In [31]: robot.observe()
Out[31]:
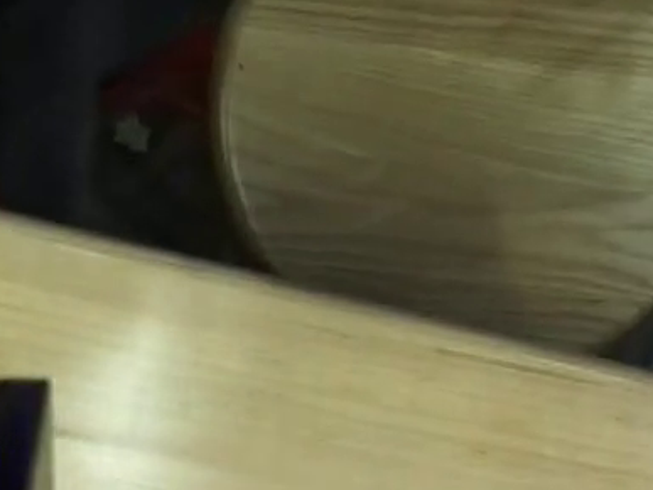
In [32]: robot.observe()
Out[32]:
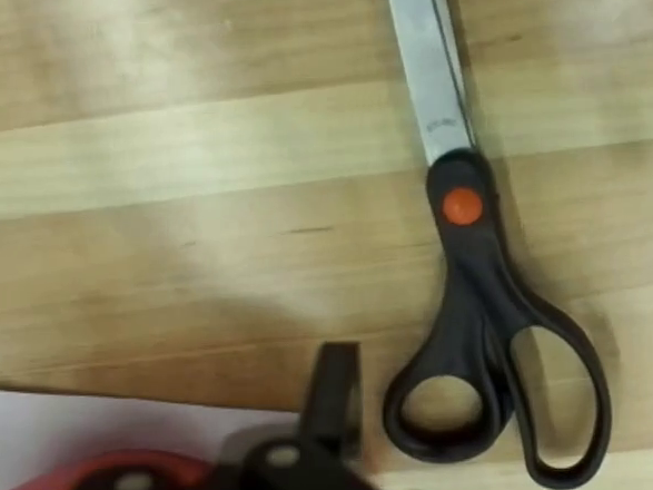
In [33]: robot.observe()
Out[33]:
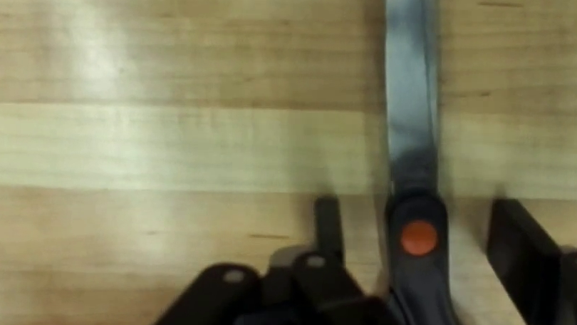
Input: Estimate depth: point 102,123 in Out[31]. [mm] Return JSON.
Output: {"result_mm": 1426}
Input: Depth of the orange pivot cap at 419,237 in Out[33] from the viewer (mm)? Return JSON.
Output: {"result_mm": 150}
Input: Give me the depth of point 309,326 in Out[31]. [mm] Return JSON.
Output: {"result_mm": 437}
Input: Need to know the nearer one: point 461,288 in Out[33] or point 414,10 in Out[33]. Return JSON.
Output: {"result": "point 414,10 in Out[33]"}
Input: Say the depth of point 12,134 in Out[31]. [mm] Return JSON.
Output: {"result_mm": 1404}
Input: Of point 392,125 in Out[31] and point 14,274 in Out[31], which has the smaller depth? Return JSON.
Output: {"result": "point 14,274 in Out[31]"}
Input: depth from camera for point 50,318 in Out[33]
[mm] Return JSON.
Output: {"result_mm": 185}
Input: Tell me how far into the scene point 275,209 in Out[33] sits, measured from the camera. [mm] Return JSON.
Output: {"result_mm": 169}
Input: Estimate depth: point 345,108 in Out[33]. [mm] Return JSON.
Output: {"result_mm": 159}
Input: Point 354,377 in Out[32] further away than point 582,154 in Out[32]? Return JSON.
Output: {"result": false}
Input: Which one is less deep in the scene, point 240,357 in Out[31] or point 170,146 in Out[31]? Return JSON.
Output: {"result": "point 240,357 in Out[31]"}
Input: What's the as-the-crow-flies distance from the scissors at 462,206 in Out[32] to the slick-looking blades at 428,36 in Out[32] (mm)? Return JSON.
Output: {"result_mm": 45}
